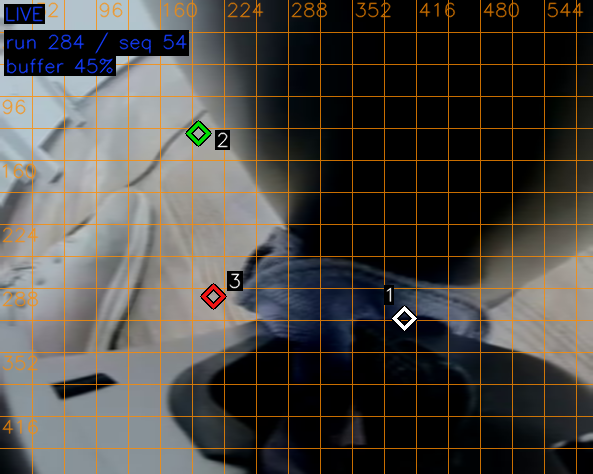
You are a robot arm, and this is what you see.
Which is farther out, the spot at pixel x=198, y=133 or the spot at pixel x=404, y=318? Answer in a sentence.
Comparing the spot at pixel x=198, y=133 with the spot at pixel x=404, y=318, the object at greater depth is the spot at pixel x=198, y=133.

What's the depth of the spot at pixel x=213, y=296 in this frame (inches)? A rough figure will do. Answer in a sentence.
The spot at pixel x=213, y=296 has a depth from the camera of 7 inches.

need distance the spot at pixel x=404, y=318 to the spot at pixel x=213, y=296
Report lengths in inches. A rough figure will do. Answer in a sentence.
Between the spot at pixel x=404, y=318 and the spot at pixel x=213, y=296, the distance is 6 inches.

